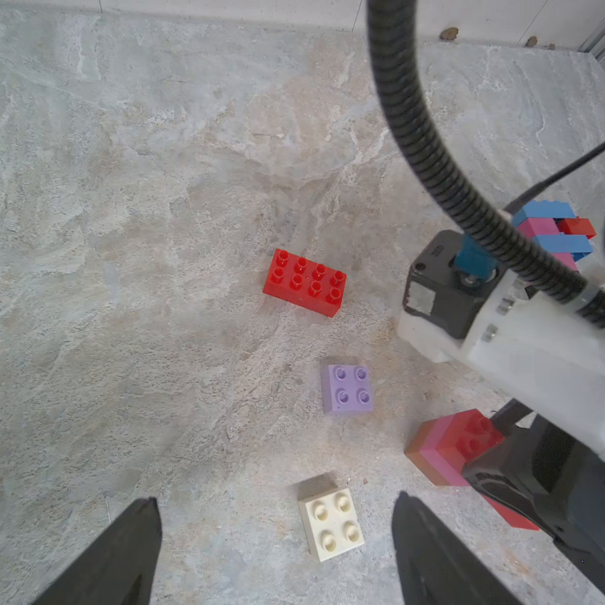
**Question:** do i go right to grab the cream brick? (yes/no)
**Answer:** yes

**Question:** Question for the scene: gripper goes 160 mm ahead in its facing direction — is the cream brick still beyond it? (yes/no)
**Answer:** no

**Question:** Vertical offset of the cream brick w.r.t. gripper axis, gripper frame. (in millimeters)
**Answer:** down by 111

